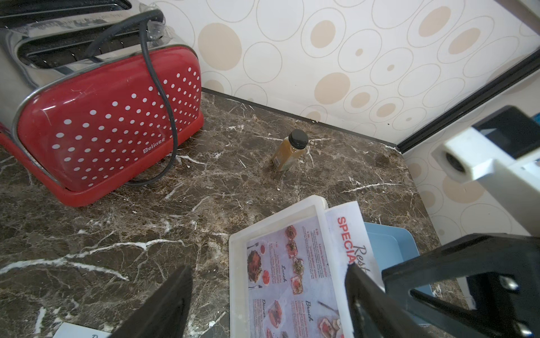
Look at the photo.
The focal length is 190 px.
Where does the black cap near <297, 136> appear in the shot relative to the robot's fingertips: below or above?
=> above
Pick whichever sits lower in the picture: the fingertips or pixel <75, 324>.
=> pixel <75, 324>
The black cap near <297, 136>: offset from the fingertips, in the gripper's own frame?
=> 6.3 cm right, 3.8 cm down, 32.6 cm forward
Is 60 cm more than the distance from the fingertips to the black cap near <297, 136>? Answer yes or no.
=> yes
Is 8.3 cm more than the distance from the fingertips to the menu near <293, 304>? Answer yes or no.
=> no
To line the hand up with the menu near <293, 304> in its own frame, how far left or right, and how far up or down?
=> 2.8 cm right, 12.8 cm down
